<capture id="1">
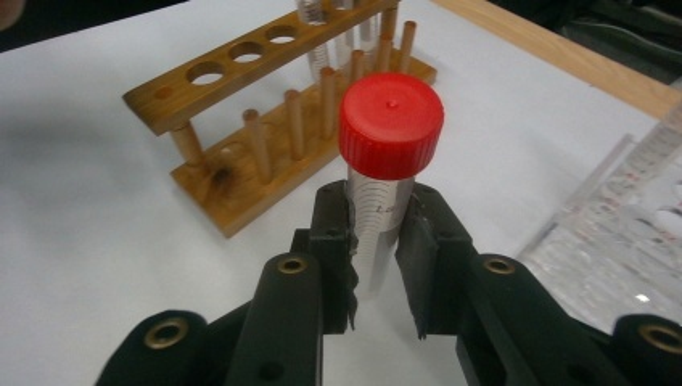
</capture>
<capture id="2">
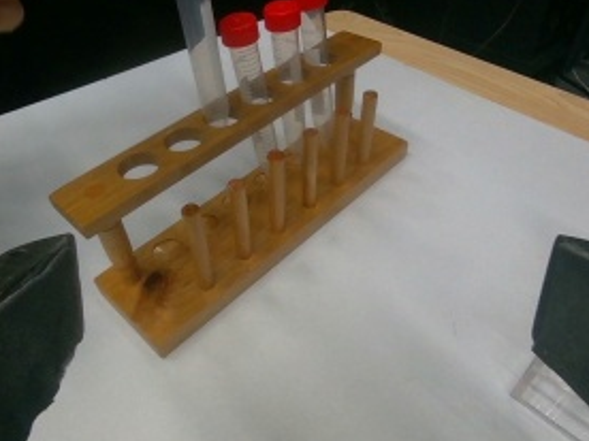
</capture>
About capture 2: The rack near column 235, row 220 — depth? 25.8 cm
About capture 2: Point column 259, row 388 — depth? 23.9 cm
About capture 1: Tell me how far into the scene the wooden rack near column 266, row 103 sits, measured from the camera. 32.0 cm
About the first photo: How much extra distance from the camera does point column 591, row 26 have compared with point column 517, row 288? 149.9 cm
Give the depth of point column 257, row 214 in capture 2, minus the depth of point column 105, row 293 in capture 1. 9.7 cm
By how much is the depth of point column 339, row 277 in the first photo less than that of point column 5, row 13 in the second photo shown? 15.3 cm
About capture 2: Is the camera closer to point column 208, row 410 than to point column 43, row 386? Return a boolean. false
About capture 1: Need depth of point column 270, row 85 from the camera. 33.5 cm
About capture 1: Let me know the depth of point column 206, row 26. 40.5 cm
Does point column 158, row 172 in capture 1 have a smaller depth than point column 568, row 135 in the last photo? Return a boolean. true
